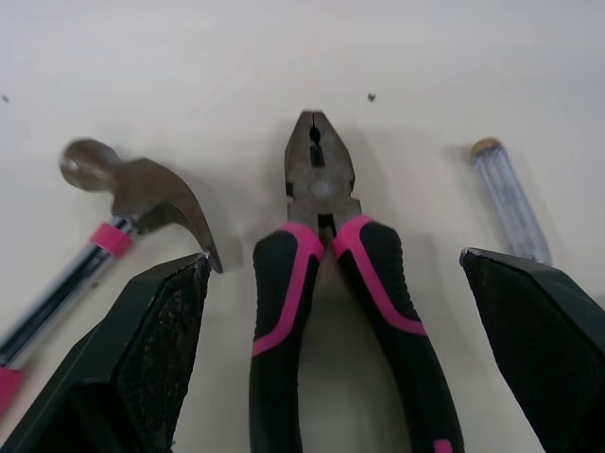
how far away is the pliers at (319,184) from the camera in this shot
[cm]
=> Looks like 14.3 centimetres.
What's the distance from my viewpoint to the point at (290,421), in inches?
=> About 3.8 inches.
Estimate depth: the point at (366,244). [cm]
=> It's 12.5 centimetres away.
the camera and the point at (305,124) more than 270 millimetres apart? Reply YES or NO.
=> NO
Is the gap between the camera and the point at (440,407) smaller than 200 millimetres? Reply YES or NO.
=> YES
